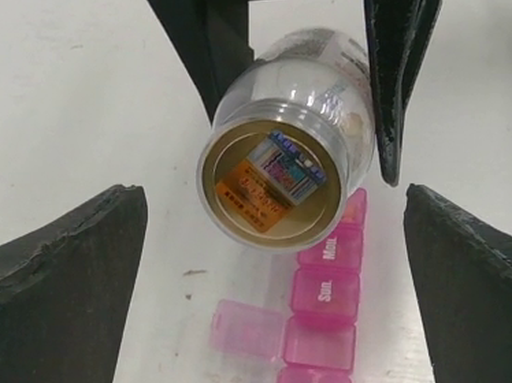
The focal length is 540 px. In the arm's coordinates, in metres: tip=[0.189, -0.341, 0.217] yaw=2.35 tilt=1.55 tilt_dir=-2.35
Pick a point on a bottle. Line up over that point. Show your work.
Bottle: pixel (285, 159)
Where the gripper would land: (271, 198)
Error right in the picture: about 0.007 m
Error up in the picture: about 0.000 m
Picture right, in the arm's axes = (cos(yaw), sin(yaw)) = (cos(2.35), sin(2.35)) = (-0.703, 0.711)
Picture up, in the arm's axes = (-sin(yaw), cos(yaw)) = (-0.711, -0.703)
Move = error right * picture right + error up * picture up = 0.007 * (-0.703, 0.711) + 0.000 * (-0.711, -0.703) = (-0.005, 0.005) m
Target = tip + move = (0.189, -0.341) + (-0.005, 0.005) = (0.184, -0.336) m
Length of the move = sqrt((-0.005)^2 + 0.005^2) = 0.007 m
Already lined up (within 0.02 m)? 0.007 < 0.02, so yes
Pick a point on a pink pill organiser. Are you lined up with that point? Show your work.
Pink pill organiser: pixel (315, 341)
Where the gripper would land: (271, 198)
Error right in the picture: about -0.006 m, ignoring height (the point only appears right of the landing spot because of the viewpoint)
Error up in the picture: about 0.014 m, ignoring height (the point only appears below the landing spot because of the viewpoint)
Picture right, in the arm's axes = (cos(yaw), sin(yaw)) = (cos(2.35), sin(2.35)) = (-0.703, 0.711)
Picture up, in the arm's axes = (-sin(yaw), cos(yaw)) = (-0.711, -0.703)
Move = error right * picture right + error up * picture up = -0.006 * (-0.703, 0.711) + 0.014 * (-0.711, -0.703) = (-0.006, -0.014) m
Target = tip + move = (0.189, -0.341) + (-0.006, -0.014) = (0.183, -0.355) m
Length of the move = sqrt((-0.006)^2 + (-0.014)^2) = 0.015 m
Lined up (within 0.02 m)? 0.015 < 0.02, so yes
